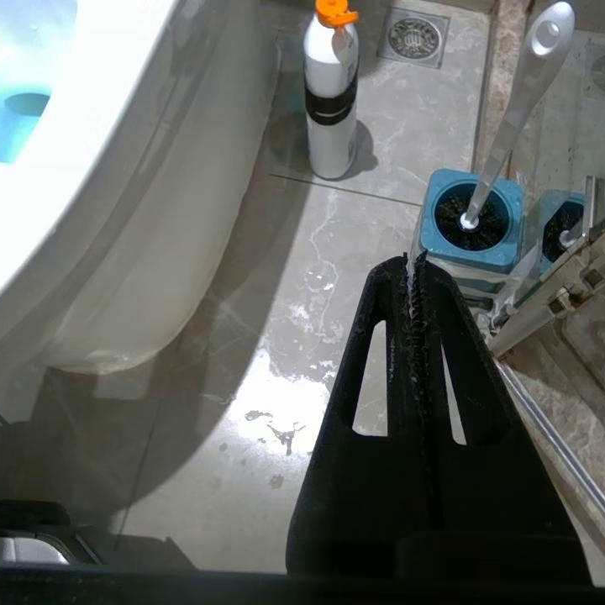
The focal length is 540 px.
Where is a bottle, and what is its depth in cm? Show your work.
Pixel: (331, 93)
Opposite edges: (304, 89), (357, 89)
Apparent size = 357 - 304 = 53 px
Actual size ≈ 5.9 cm
Depth = focal length · actual size / apparent size = 540 · 5.9 / 53 = 60.1 cm
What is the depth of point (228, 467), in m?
0.647
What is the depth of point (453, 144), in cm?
78.9
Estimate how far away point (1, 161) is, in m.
0.519
